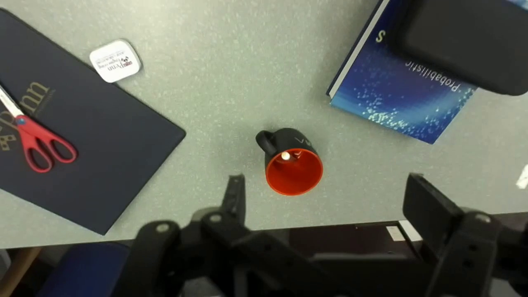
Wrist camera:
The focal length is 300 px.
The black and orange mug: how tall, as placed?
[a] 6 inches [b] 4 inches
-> b
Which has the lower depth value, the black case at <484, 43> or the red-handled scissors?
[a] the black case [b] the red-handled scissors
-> a
